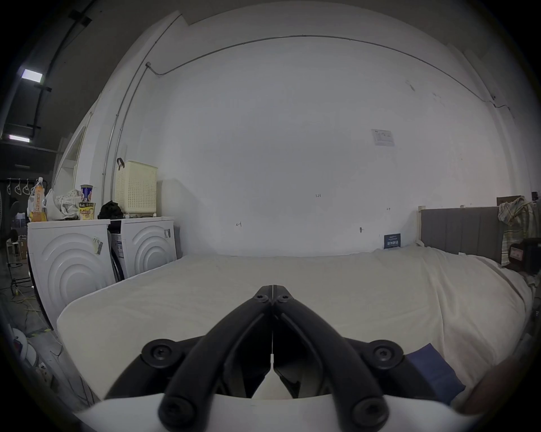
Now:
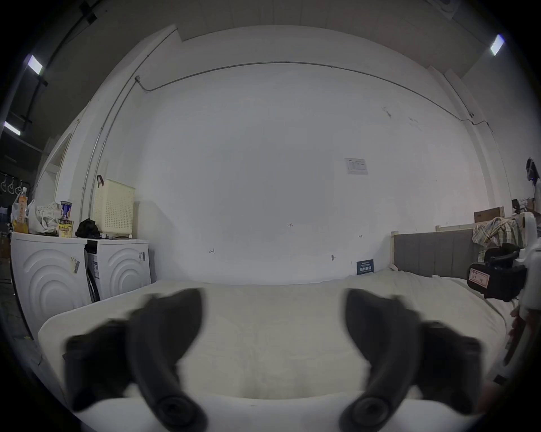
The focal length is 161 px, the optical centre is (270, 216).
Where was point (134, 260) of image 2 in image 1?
[159, 237]
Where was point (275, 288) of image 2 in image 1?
[304, 259]
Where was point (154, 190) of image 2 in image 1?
[176, 167]
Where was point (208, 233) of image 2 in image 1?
[235, 205]
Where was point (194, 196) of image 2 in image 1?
[219, 170]
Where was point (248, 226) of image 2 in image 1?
[276, 197]
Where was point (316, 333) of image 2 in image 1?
[352, 302]
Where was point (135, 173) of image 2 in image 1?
[155, 154]
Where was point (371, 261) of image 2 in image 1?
[398, 235]
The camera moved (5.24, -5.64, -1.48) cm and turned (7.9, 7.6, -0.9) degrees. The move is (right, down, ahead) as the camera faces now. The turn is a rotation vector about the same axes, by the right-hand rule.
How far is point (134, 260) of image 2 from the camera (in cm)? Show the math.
In image 1: (159, 237)
Lens distortion: too large to triangulate
Estimated depth: about 93.6 cm
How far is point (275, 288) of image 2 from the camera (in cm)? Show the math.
In image 1: (304, 259)
Lens distortion: small
Corrected for the turn = (304, 259) rotated by (-7.9, -7.6, 0.9) degrees = (282, 283)
Disparity in x = 282 - 275 = 7 px, too small to triangulate
Estimated depth: about 105.2 cm
